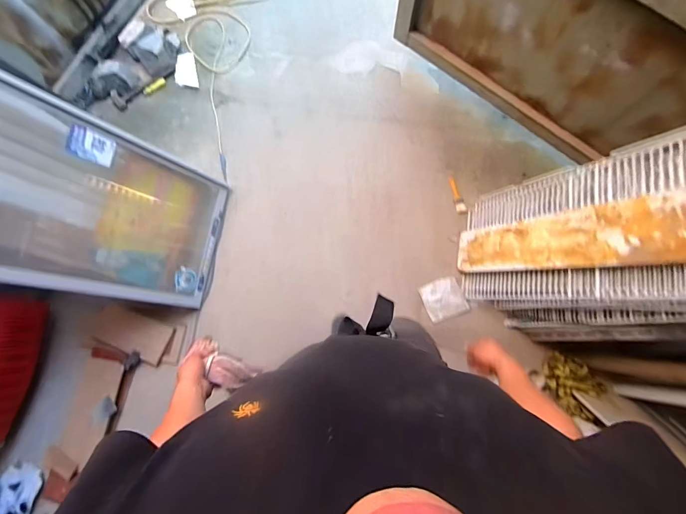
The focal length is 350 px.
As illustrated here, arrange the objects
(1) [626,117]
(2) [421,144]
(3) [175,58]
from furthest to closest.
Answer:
1. (3) [175,58]
2. (2) [421,144]
3. (1) [626,117]

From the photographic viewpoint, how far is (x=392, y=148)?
1.670 meters

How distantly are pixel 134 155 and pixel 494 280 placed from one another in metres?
1.521

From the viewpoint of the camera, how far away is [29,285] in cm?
117.2

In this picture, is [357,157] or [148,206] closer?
[148,206]

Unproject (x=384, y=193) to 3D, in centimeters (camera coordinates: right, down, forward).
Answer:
(19.4, -30.0, 165.4)

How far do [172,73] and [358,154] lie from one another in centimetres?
112.3

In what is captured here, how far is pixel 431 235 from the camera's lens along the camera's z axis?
5.312ft

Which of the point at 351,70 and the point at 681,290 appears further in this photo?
the point at 351,70

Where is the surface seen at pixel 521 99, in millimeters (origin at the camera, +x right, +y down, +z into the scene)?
(816, -718, 1599)

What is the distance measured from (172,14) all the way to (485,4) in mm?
1687

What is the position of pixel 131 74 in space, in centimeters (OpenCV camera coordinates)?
(-111.1, -96.2, 184.3)

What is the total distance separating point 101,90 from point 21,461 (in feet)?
5.691

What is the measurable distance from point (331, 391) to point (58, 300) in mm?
1705

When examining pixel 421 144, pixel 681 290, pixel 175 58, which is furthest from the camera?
pixel 175 58

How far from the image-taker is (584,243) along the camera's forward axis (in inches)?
41.47

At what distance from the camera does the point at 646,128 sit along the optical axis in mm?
1294

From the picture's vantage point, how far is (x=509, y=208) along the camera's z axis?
140.4 centimetres

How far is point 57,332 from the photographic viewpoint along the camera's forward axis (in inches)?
59.91

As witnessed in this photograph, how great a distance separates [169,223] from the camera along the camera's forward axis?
1525 mm

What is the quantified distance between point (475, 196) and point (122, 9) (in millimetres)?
1982

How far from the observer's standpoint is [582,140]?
1536 millimetres
